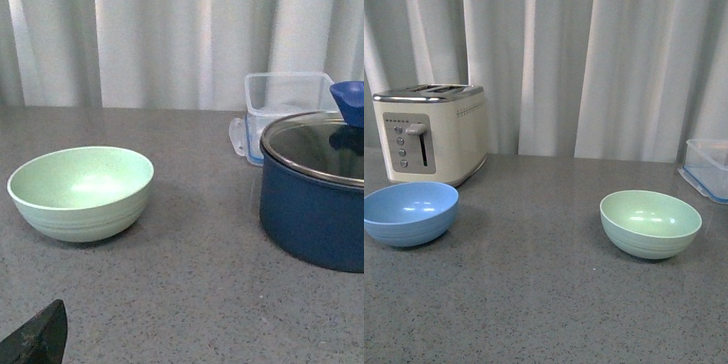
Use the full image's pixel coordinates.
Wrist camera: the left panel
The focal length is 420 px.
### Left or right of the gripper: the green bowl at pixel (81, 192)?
left

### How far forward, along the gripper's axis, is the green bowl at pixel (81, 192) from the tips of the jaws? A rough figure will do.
33 cm

